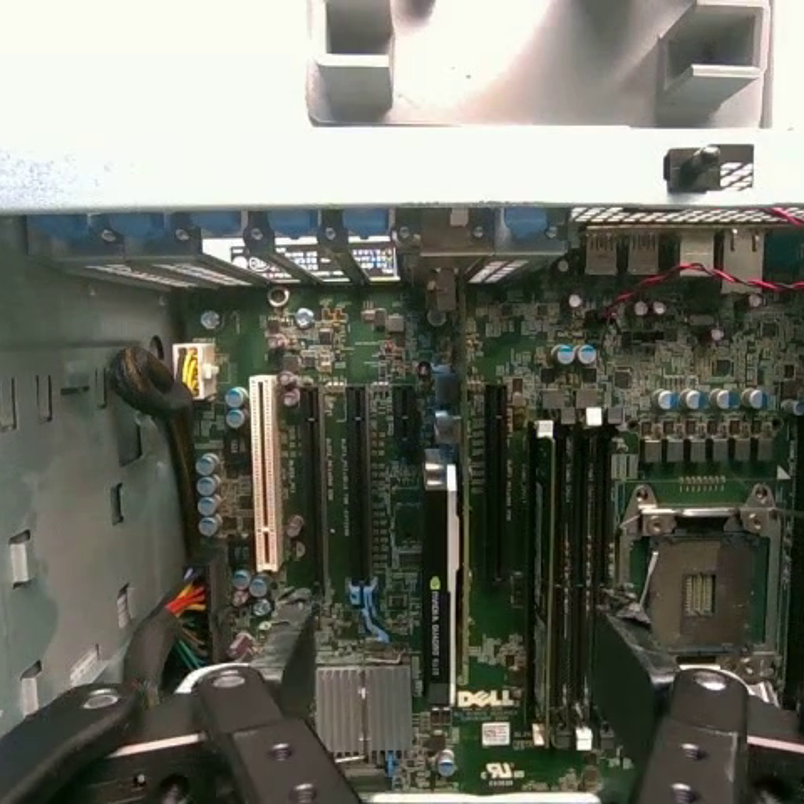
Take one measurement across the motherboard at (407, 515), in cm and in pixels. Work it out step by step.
Physical span ≈ 26.7 cm
Opposite edges: (199, 517), (784, 512)
Apparent span = sqrt((784 - 199)^2 + (517 - 512)^2) = 585 px
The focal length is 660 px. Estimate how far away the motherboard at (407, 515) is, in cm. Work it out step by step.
Distance from the camera = focal length * physical span / apparent span = 660 * 26.7 / 585 = 30.1 cm
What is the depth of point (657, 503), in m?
0.303
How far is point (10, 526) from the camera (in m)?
0.176
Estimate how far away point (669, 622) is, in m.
0.307
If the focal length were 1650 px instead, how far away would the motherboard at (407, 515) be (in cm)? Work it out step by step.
Distance from the camera = focal length * physical span / apparent span = 1650 * 26.7 / 585 = 75.3 cm
